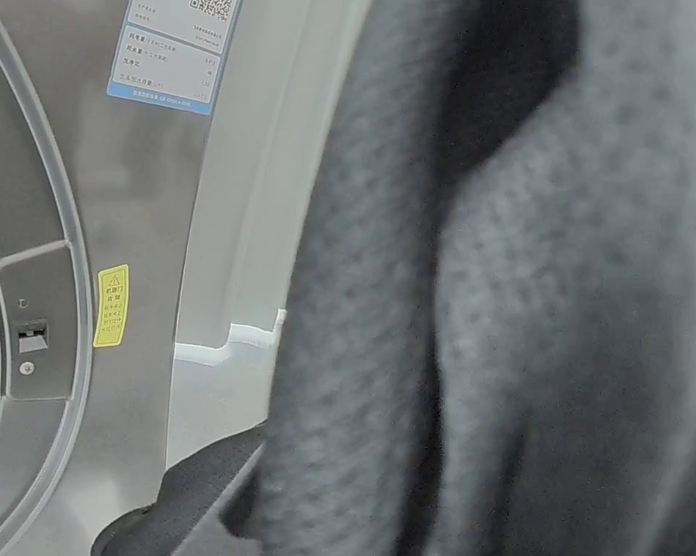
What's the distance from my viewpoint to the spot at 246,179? 81.2 centimeters
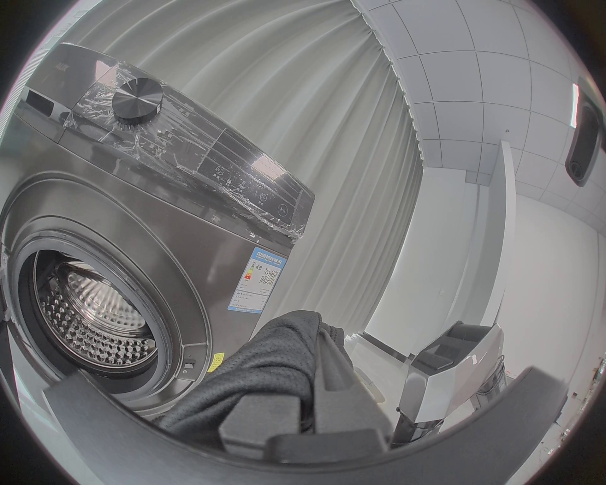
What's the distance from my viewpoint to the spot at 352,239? 118.9 centimeters
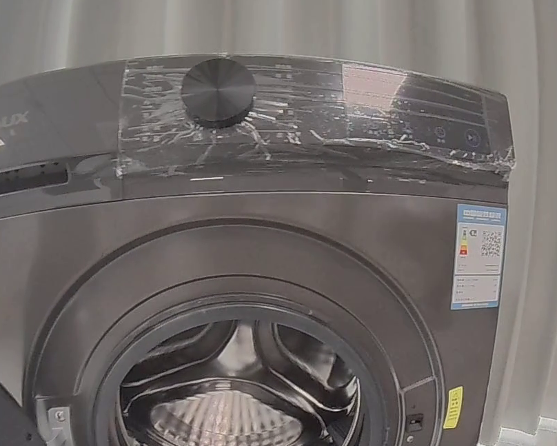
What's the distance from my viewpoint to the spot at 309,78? 32.1 centimeters
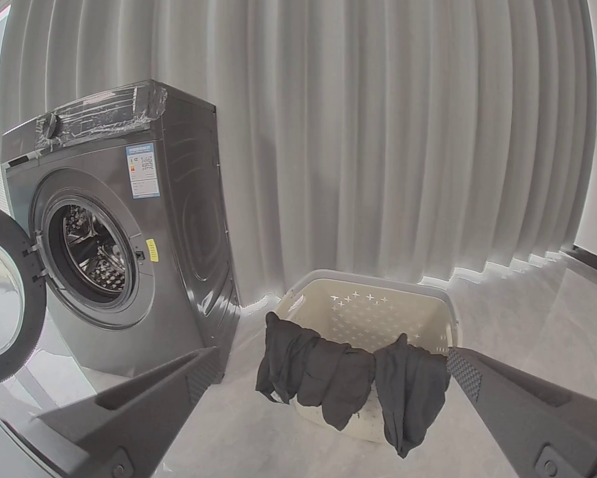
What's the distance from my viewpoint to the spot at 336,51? 72.0 centimeters
